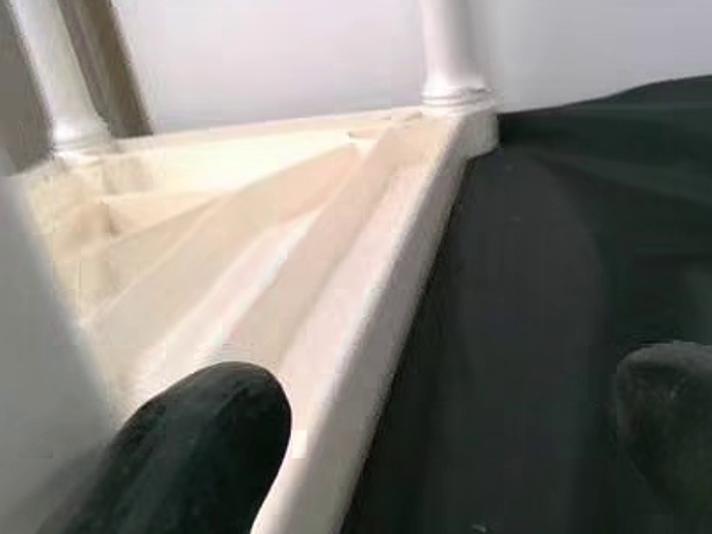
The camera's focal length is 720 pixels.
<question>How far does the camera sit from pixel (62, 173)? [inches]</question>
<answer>22.6 inches or so.</answer>
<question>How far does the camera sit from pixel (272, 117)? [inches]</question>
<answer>25.1 inches or so.</answer>
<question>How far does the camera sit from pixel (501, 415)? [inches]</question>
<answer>9.0 inches or so.</answer>
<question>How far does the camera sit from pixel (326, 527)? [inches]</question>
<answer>7.3 inches or so.</answer>
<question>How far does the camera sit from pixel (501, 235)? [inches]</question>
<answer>14.9 inches or so.</answer>
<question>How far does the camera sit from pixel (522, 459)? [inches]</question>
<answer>8.1 inches or so.</answer>
